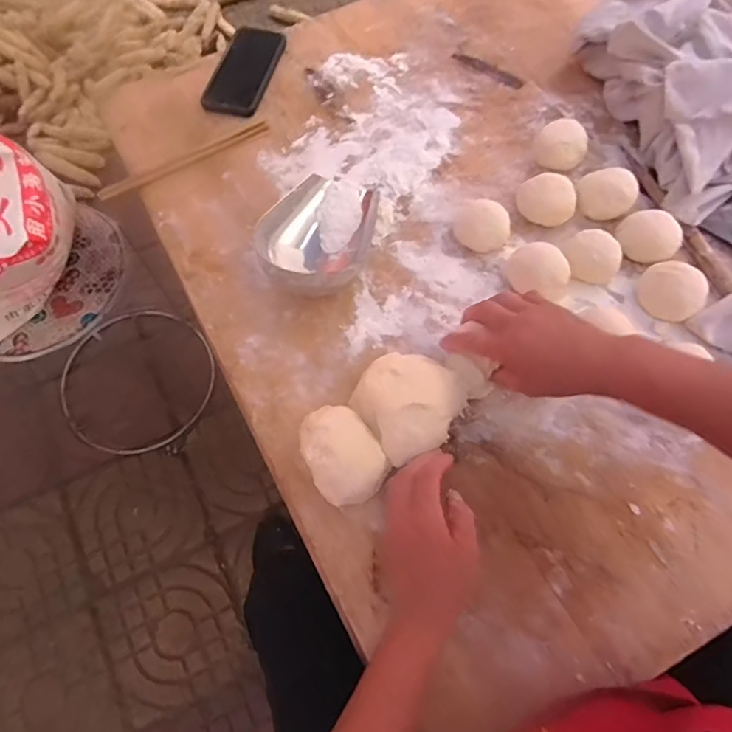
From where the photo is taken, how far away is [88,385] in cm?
119.9

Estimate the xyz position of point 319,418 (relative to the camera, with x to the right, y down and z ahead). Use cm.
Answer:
(-4.7, 5.2, 52.0)

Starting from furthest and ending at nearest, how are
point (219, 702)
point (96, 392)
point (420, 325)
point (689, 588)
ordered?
point (96, 392) > point (219, 702) > point (420, 325) > point (689, 588)

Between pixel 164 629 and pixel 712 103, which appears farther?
pixel 164 629

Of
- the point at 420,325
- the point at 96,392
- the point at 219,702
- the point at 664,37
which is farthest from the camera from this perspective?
the point at 96,392

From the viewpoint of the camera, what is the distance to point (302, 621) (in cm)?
60.2

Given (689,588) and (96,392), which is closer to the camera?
(689,588)

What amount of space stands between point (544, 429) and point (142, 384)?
3.045 ft

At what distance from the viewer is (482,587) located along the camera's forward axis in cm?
47.6

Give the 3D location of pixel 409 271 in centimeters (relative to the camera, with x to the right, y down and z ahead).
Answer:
(5.2, -11.1, 63.0)

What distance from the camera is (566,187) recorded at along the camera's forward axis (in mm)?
638

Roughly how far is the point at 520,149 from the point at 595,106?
0.136 meters

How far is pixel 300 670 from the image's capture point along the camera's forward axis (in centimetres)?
56.9

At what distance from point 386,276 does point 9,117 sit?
149.7cm

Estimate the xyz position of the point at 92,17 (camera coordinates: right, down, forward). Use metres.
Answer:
(-0.821, -1.044, 1.611)

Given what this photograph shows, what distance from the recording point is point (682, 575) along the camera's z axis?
0.487m

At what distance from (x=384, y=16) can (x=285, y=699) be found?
37.65 inches

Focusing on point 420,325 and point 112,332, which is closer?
point 420,325

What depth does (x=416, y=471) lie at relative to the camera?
47.0 centimetres

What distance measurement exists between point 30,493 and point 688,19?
136.2 centimetres

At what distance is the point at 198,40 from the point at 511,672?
1872mm

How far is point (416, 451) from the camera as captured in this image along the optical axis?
50.2cm

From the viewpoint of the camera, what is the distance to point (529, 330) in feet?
1.585
